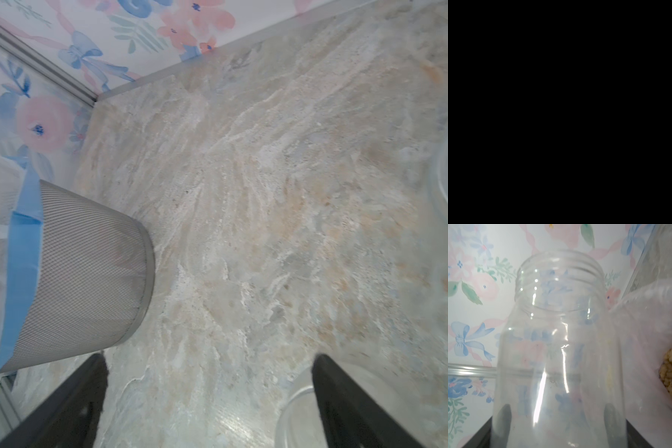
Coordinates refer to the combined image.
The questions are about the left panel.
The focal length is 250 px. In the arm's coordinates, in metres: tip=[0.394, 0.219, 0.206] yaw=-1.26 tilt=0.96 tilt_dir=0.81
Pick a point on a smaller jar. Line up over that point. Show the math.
Smaller jar: pixel (297, 411)
Spot straight below the gripper: (325, 339)
Offset right in the picture: about -0.034 m
Offset up in the picture: about -0.061 m
Picture right, in the arm's axes = (cos(yaw), sin(yaw)) = (cos(-1.26), sin(-1.26)) = (0.306, -0.952)
Picture up, in the arm's axes = (-sin(yaw), cos(yaw)) = (0.952, 0.306)
Move = offset right * picture right + offset up * picture up = -0.034 * (0.306, -0.952) + (-0.061) * (0.952, 0.306) = (-0.068, 0.014) m
Goal = tip + move = (0.394, 0.219) + (-0.068, 0.014) = (0.326, 0.233) m
Distance to move = sqrt((-0.068)^2 + 0.014^2) = 0.069 m
Already lined up (within 0.02 m)? 0.069 >= 0.02, so no
